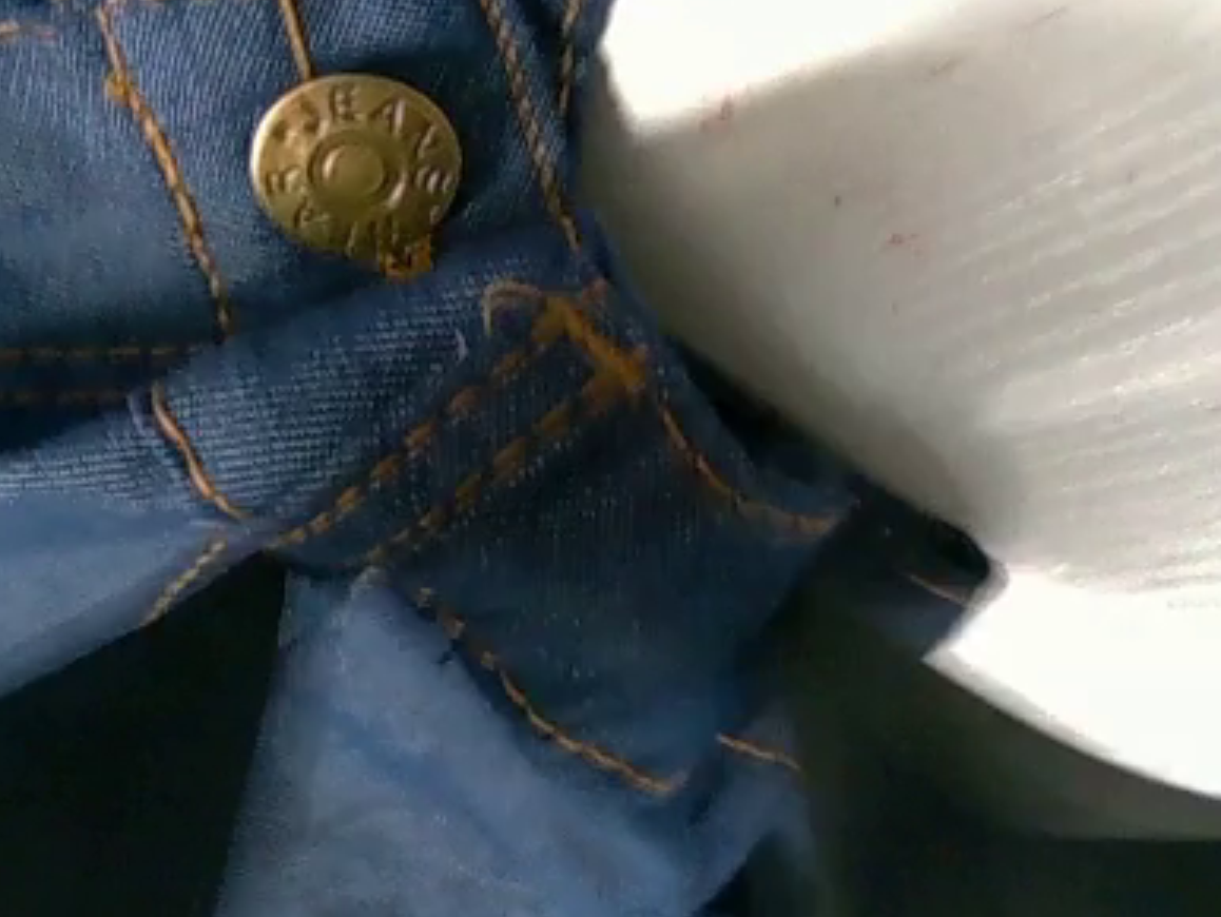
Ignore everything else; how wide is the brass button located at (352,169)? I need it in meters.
Probably around 0.020 meters.
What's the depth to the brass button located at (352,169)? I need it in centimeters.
12.0 centimeters or so.
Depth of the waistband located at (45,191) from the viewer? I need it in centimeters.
Close to 12.6 centimeters.
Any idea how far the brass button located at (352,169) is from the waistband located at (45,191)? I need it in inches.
approx 1.3 inches
